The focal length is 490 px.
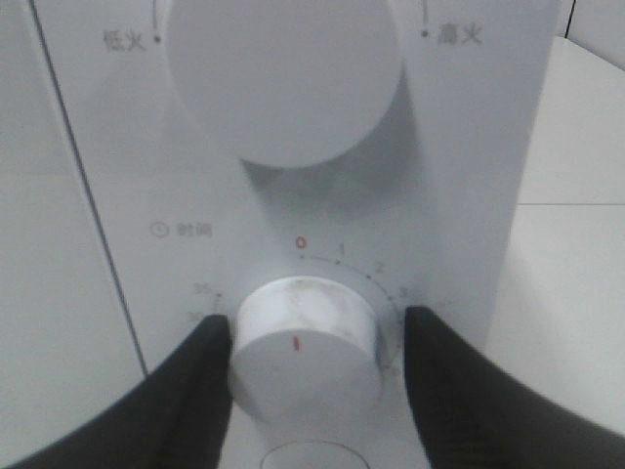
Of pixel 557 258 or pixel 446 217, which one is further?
pixel 557 258

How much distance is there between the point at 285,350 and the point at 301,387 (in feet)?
0.039

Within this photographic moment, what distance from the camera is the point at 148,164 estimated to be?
4.05 inches

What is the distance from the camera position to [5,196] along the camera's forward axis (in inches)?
4.26

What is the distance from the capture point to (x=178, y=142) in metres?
0.100

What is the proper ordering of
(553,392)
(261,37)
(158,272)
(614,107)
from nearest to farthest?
(261,37), (158,272), (553,392), (614,107)

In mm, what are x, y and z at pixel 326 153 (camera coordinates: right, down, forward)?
(2, -11, 84)

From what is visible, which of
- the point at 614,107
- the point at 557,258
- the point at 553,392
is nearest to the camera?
the point at 553,392

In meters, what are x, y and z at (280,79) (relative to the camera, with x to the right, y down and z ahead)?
(-0.005, -0.022, 0.078)

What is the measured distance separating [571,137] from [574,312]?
0.923 feet

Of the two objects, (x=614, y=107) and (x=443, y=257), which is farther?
(x=614, y=107)

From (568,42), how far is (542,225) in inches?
24.78

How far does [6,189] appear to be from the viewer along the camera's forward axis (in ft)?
0.351

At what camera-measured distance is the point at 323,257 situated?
113mm

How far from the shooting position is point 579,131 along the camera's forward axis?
1.676 ft

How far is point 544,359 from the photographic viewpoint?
0.249m

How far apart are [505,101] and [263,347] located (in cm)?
7.1

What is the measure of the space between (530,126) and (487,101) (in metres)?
0.011

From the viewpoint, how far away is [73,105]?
9.7cm

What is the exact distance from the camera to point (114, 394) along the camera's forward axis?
14.0 cm

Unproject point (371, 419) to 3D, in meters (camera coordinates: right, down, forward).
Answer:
(0.017, 0.059, 0.142)

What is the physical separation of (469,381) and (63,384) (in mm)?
113

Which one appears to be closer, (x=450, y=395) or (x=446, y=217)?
(x=450, y=395)
